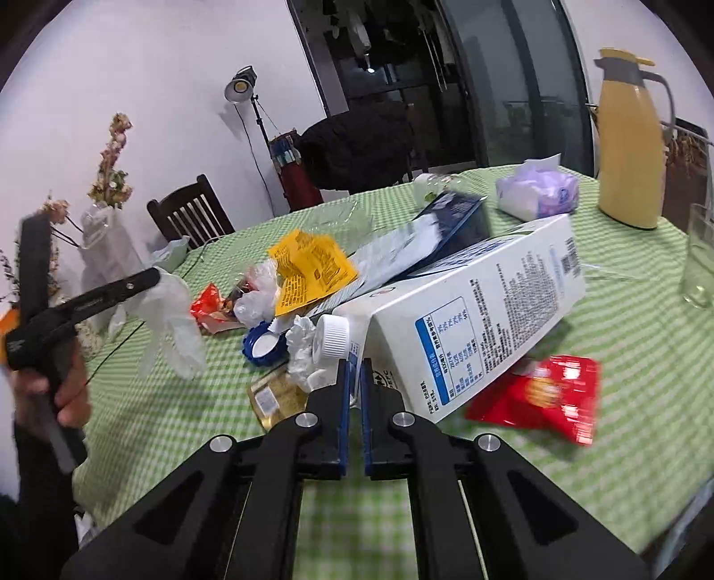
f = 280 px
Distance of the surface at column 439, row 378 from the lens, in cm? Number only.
12.1
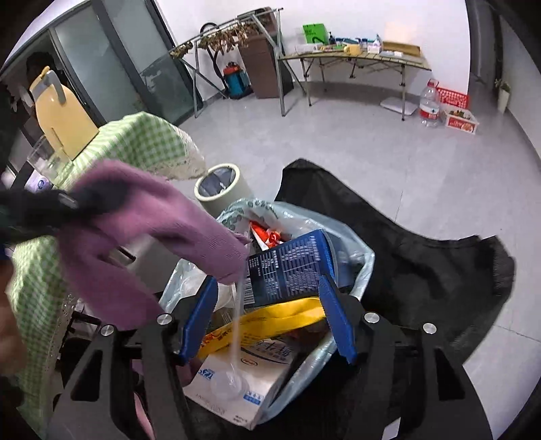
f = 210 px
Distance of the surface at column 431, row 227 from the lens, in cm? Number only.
72.6
